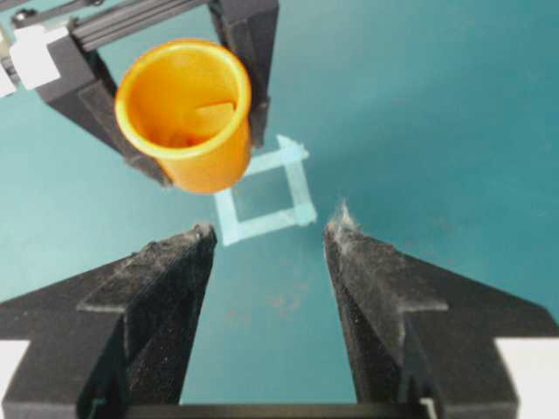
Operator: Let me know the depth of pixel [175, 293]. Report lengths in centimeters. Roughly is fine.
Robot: Looks like 12 centimeters.
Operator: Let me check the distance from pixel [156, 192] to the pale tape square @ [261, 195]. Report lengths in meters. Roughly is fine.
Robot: Around 0.08 meters, point to point.
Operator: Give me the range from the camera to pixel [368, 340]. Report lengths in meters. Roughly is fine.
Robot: I'd say 0.12 meters.
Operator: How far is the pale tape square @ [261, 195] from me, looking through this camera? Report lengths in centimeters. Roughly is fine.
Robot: That's 40 centimeters.
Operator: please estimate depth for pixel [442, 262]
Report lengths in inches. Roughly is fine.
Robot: 14 inches, roughly.
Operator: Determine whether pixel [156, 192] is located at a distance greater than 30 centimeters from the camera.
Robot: Yes
